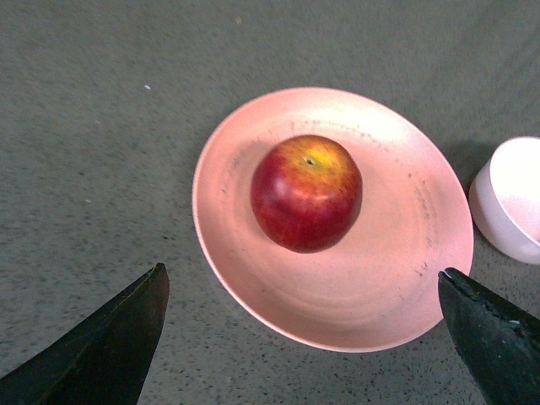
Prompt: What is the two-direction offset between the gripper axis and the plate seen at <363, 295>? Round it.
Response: Right: 0.06 m; down: 0.12 m

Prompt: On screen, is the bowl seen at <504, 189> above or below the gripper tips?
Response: Above

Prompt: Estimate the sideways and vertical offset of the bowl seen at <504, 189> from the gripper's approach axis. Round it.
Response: Right: 0.22 m; down: 0.08 m

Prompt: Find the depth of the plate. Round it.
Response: 0.26 m

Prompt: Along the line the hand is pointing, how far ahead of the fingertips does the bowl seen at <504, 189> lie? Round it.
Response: 0.21 m

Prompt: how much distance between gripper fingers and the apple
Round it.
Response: 0.11 m

